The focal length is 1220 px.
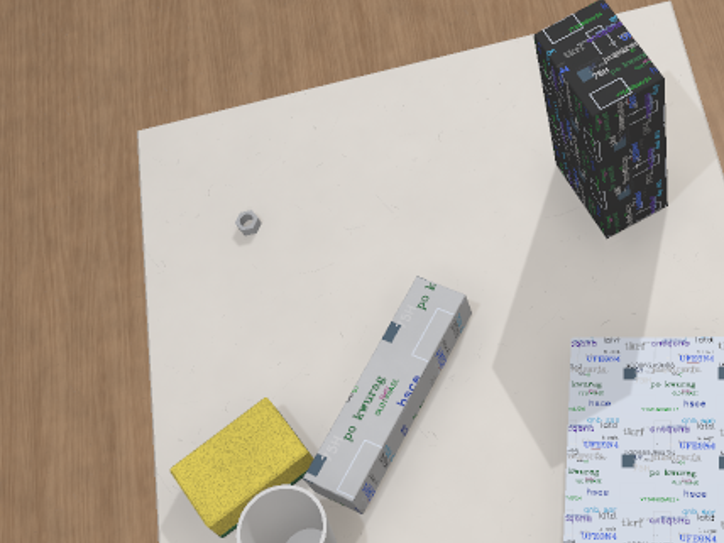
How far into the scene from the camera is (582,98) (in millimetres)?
887

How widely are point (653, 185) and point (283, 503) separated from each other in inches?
15.56

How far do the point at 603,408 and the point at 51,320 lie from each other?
145.3cm

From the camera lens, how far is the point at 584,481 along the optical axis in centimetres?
91.7

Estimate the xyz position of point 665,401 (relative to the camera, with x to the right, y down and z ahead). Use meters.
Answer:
(0.237, 0.101, 0.931)

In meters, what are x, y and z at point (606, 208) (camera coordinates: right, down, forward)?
(0.200, -0.051, 0.991)

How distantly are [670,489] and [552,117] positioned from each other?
318 mm

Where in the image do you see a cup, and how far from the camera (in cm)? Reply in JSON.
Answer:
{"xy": [288, 537], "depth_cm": 96.6}

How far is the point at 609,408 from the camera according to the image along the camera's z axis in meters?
0.940

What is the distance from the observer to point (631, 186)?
980 mm

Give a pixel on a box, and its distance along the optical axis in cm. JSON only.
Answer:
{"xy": [388, 394], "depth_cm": 97.2}

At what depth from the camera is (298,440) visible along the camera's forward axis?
0.975 meters

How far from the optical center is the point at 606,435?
930mm

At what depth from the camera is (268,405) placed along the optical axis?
995 mm

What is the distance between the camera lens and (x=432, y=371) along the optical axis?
3.255 ft
